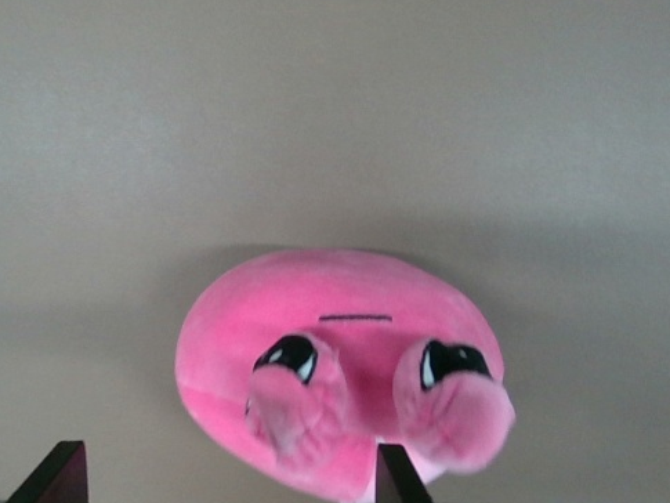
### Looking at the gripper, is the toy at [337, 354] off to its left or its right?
Right

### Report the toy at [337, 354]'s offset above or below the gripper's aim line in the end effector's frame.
2.1 cm up

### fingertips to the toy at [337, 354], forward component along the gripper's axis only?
Approximately 7.3 cm

